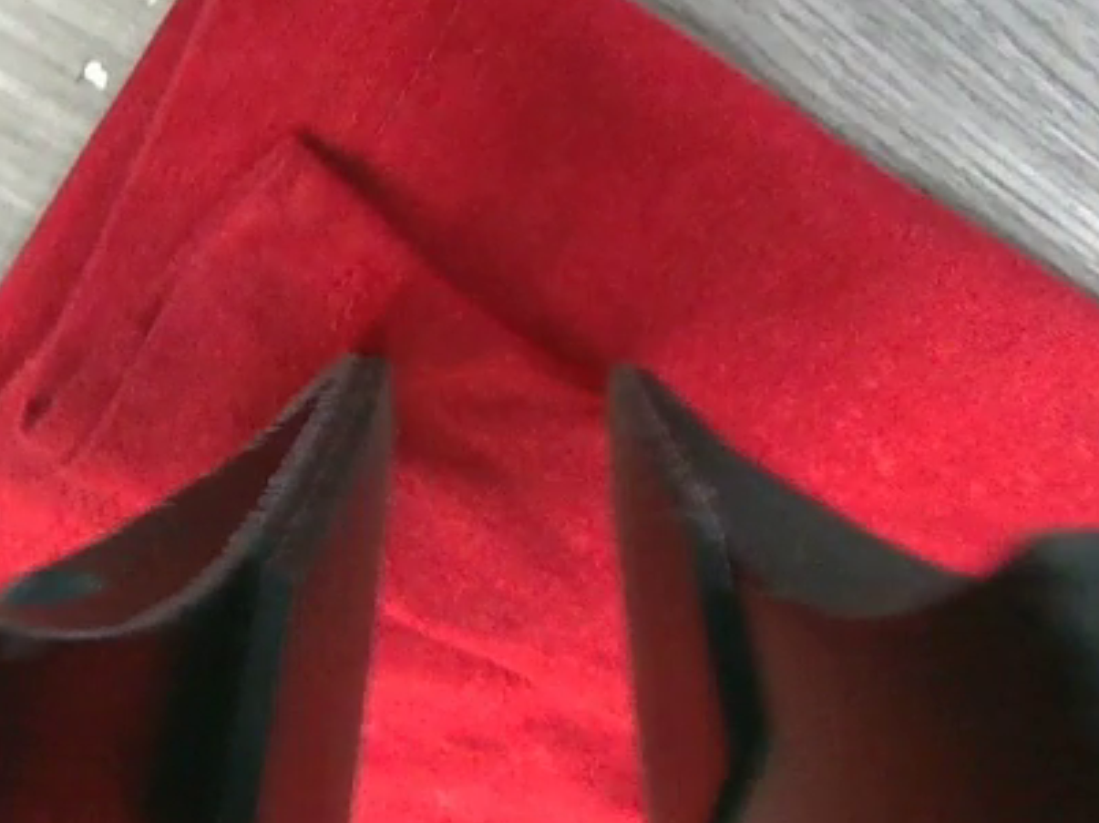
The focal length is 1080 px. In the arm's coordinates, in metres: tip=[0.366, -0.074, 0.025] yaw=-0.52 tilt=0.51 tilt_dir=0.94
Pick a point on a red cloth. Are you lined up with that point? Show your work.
Red cloth: pixel (397, 138)
Going straight down, the gripper lands at: (493, 371)
Error right in the image ≈ -0.013 m
Error up in the image ≈ 0.034 m
Image right, in the arm's axes = (cos(yaw), sin(yaw)) = (cos(-0.52), sin(-0.52)) = (0.868, -0.497)
Image up, in the arm's axes = (-sin(yaw), cos(yaw)) = (0.497, 0.868)
Move = error right × image right + error up × image up = -0.013 × (0.868, -0.497) + 0.034 × (0.497, 0.868) = (0.006, 0.036) m
New position = tip + move = (0.366, -0.074) + (0.006, 0.036) = (0.372, -0.038) m
Length of the move = √(0.006² + 0.036²) = 0.036 m
Lined up (within 0.02 m)? 0.036 ≥ 0.02, so no
